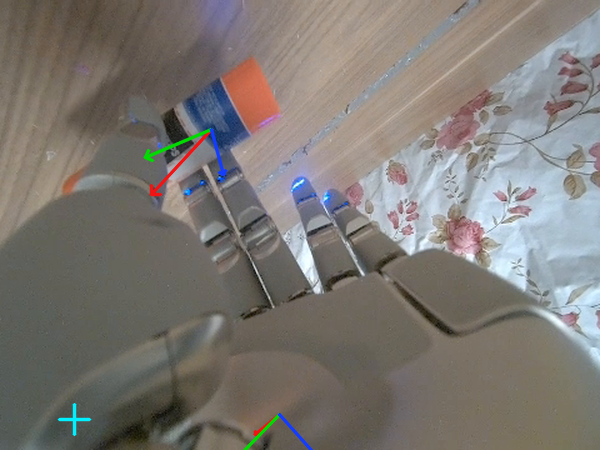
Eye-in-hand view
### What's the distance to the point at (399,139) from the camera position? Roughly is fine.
Roughly 18 in.

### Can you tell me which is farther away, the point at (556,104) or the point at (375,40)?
The point at (556,104) is the farther one.

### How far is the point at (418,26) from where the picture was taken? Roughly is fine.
About 9 in.

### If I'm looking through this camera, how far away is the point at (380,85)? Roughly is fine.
Maybe 11 in.

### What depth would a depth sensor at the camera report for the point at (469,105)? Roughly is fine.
Depth: 18 in.

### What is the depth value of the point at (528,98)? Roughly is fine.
Looks like 16 in.

